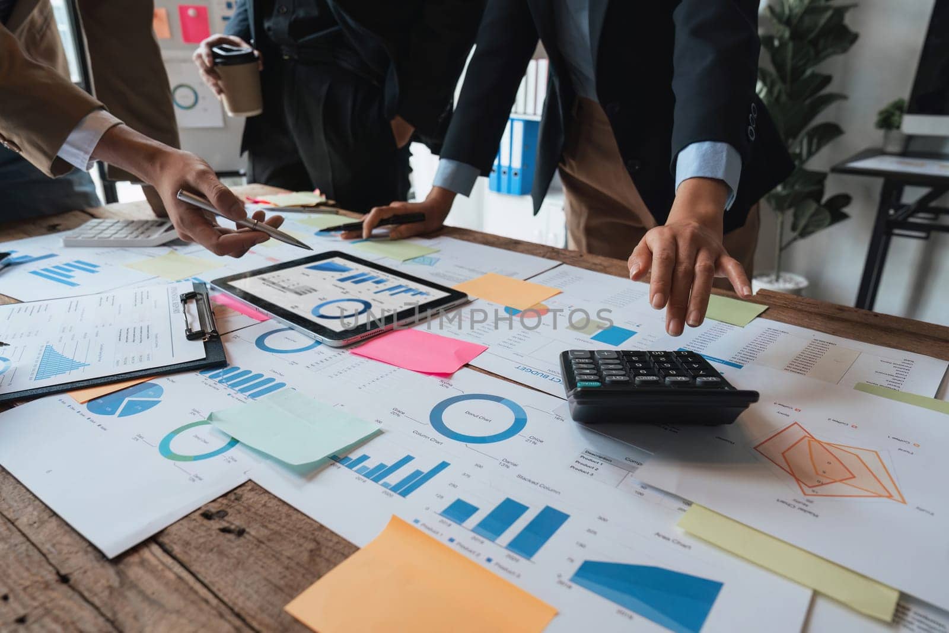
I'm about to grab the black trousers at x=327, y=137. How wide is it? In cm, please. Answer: 31.1 centimetres
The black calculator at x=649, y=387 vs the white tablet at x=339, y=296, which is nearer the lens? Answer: the black calculator
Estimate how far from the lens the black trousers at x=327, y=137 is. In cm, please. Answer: 120.1 centimetres
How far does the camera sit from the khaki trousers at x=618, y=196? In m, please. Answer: 0.986 metres
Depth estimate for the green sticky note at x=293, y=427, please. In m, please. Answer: 0.464 metres
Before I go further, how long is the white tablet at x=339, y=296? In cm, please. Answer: 24.2 centimetres
